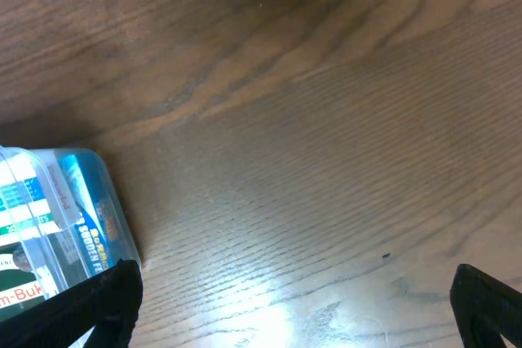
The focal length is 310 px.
Q: Figure out the distance from the fingertips to the container at (61, 238). In centimeters, please.
A: 18
